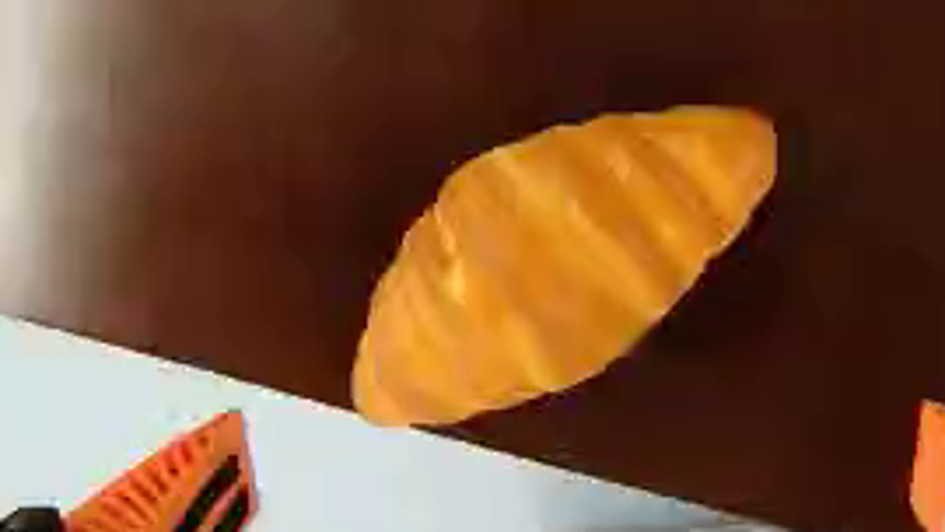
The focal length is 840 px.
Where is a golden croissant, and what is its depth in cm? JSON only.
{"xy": [561, 239], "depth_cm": 21.7}
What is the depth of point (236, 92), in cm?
26.7
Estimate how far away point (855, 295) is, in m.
0.251
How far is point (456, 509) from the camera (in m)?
1.064
